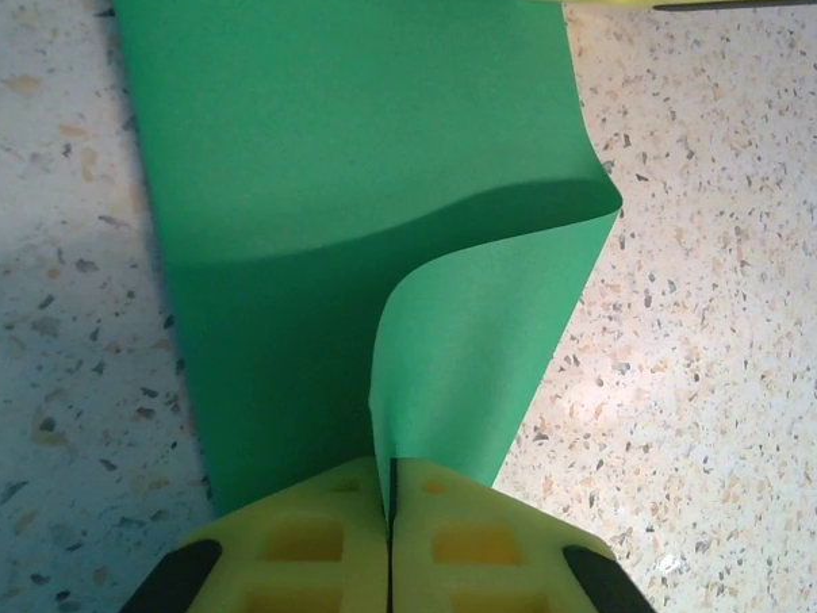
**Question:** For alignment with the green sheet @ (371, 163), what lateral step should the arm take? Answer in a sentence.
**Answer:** For the fingers to line up with the green sheet, the hand should shift 4 millimetres to the left.

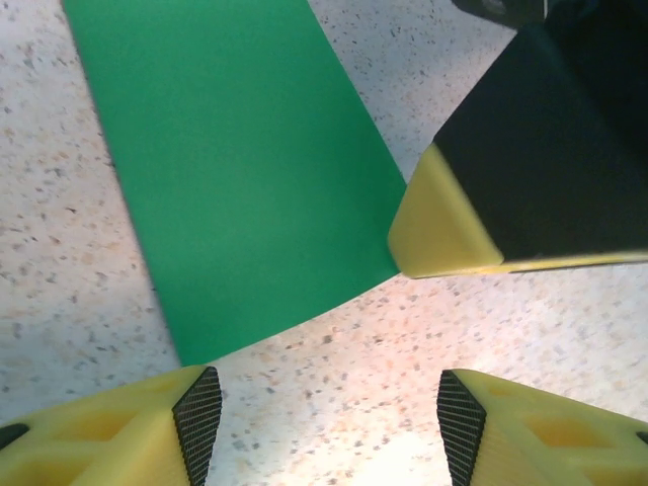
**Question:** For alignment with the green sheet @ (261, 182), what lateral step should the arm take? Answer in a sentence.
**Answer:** For the fingers to line up with the green sheet, the hand should shift 30 millimetres to the left.

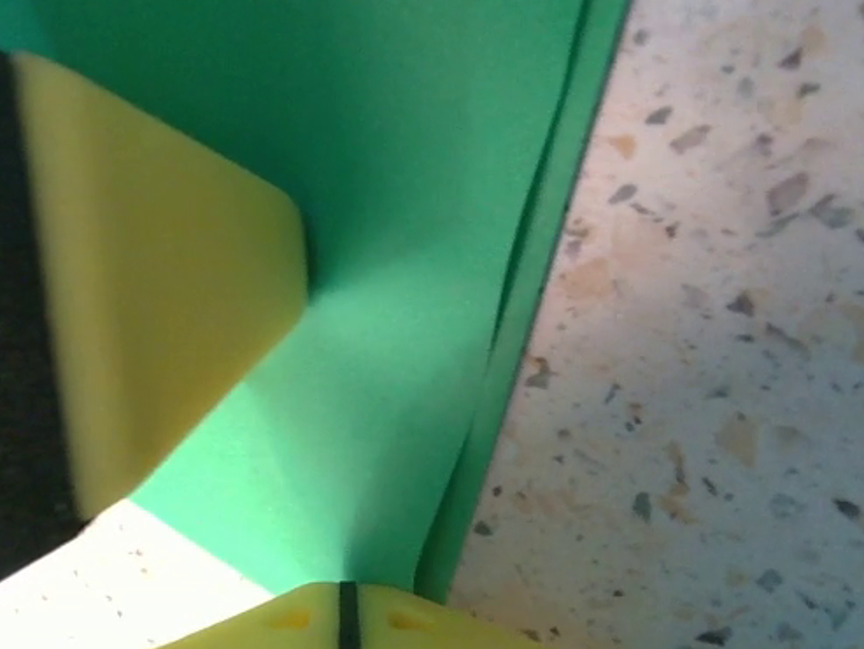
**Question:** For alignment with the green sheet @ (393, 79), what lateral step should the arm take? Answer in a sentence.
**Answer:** For the fingers to line up with the green sheet @ (393, 79), the hand should shift 4 millimetres to the right.

